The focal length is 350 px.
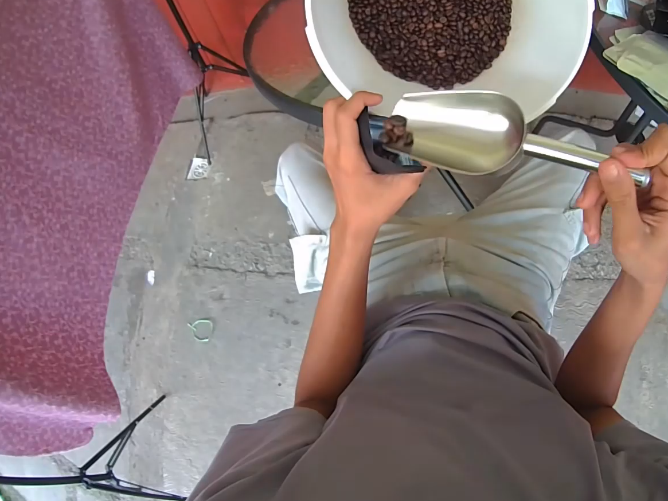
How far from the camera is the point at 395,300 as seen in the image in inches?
16.44

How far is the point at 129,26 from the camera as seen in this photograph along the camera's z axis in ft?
2.47

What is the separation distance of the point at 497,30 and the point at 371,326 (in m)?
0.39

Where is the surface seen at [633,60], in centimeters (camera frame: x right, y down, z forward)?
(47.9, -30.6, 35.3)

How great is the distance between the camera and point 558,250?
1.530ft

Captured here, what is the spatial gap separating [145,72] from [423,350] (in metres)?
1.12

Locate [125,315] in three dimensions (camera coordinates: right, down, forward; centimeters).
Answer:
(-81.7, 26.3, 118.1)

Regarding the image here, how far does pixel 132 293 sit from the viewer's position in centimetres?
121.5

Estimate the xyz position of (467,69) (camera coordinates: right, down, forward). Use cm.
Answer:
(14.9, -20.8, 34.7)

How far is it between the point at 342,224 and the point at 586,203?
21.8cm

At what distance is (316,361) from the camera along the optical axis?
0.38 m

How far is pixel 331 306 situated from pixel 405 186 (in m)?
0.14

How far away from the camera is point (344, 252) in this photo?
1.126 ft

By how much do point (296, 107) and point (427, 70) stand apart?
19.2cm

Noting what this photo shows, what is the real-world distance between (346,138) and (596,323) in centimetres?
28.1

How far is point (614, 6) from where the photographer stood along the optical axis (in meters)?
0.40

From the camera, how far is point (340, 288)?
35.4 cm

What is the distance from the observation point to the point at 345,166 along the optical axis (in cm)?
28.9
